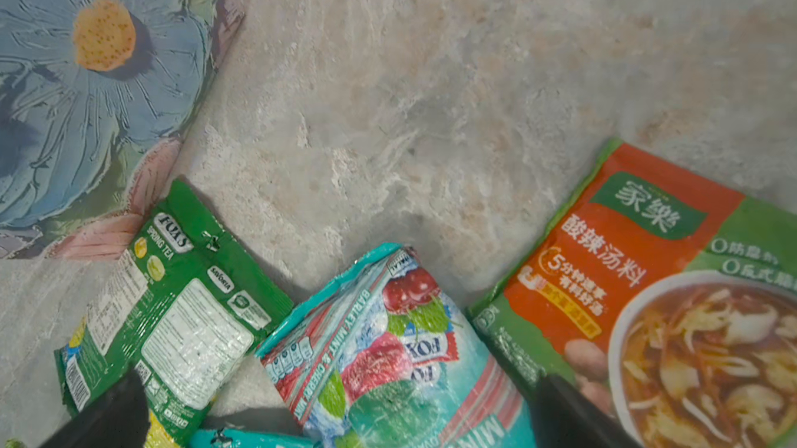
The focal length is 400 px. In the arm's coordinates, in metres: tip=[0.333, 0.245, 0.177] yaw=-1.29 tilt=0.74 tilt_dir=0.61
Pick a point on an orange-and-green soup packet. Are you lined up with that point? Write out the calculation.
Orange-and-green soup packet: pixel (674, 307)
Where the gripper would land, going straight down: (406, 323)
Error right in the image ~ 0.131 m
Error up in the image ~ 0.009 m
Image right, in the arm's axes = (cos(yaw), sin(yaw)) = (cos(-1.29), sin(-1.29)) = (0.277, -0.961)
Image up, in the arm's axes = (-sin(yaw), cos(yaw)) = (0.961, 0.277)
Move = error right * image right + error up * image up = 0.131 * (0.277, -0.961) + 0.009 * (0.961, 0.277) = (0.045, -0.123) m
New position = tip + move = (0.333, 0.245) + (0.045, -0.123) = (0.378, 0.122) m
Length of the move = sqrt(0.045**2 + (-0.123)**2) = 0.131 m
Lined up (within 0.02 m)? 0.131 >= 0.02, so no
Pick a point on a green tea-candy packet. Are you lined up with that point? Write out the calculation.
Green tea-candy packet: pixel (166, 324)
Where the gripper would land, going straight down: (406, 323)
Error right in the image ~ -0.158 m
Error up in the image ~ -0.006 m
Image right, in the arm's axes = (cos(yaw), sin(yaw)) = (cos(-1.29), sin(-1.29)) = (0.277, -0.961)
Image up, in the arm's axes = (-sin(yaw), cos(yaw)) = (0.961, 0.277)
Move = error right * image right + error up * image up = -0.158 * (0.277, -0.961) + (-0.006) * (0.961, 0.277) = (-0.050, 0.150) m
New position = tip + move = (0.333, 0.245) + (-0.050, 0.150) = (0.283, 0.395) m
Length of the move = sqrt((-0.050)**2 + 0.150**2) = 0.158 m
Lined up (within 0.02 m)? 0.158 >= 0.02, so no
